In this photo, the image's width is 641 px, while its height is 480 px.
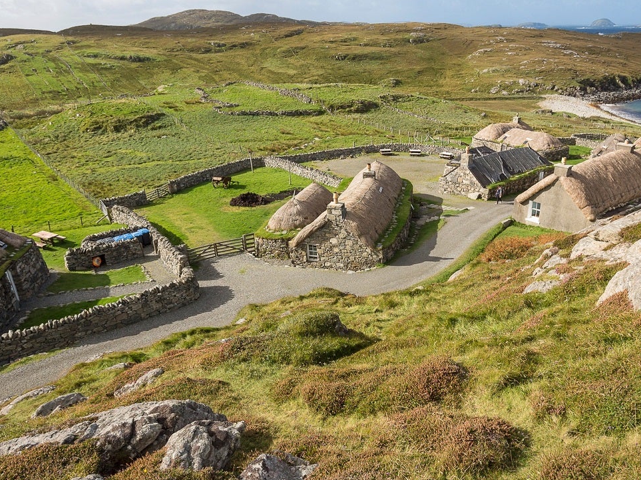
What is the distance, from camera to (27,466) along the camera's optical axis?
10641 millimetres

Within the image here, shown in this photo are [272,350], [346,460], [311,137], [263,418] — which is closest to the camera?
[346,460]

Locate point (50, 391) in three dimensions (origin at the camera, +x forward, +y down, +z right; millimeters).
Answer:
(19595, 6292, -11075)

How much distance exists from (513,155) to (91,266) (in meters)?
42.9

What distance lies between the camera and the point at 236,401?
1459cm

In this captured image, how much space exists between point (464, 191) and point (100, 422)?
41.1 metres

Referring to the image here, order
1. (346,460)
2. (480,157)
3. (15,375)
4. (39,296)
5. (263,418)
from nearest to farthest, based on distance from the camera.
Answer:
(346,460) → (263,418) → (15,375) → (39,296) → (480,157)

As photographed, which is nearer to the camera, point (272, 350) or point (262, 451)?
point (262, 451)

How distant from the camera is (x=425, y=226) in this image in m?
39.6

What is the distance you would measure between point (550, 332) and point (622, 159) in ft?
105

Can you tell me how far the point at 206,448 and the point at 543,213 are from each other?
32849 mm

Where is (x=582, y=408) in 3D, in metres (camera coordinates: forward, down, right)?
(10.29, 3.94, 6.13)

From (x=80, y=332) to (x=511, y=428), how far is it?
2361 centimetres

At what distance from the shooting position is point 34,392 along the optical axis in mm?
20043

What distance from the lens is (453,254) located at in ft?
110

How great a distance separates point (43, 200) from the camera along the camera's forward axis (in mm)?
53090

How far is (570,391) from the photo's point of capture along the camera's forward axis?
10952 mm

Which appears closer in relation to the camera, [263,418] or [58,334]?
[263,418]

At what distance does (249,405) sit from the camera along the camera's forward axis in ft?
46.7

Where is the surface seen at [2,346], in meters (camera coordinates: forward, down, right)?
(24.41, 5.44, -16.16)

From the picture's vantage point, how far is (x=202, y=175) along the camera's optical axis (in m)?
56.9

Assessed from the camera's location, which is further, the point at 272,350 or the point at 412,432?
the point at 272,350

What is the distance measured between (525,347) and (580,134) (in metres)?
69.0
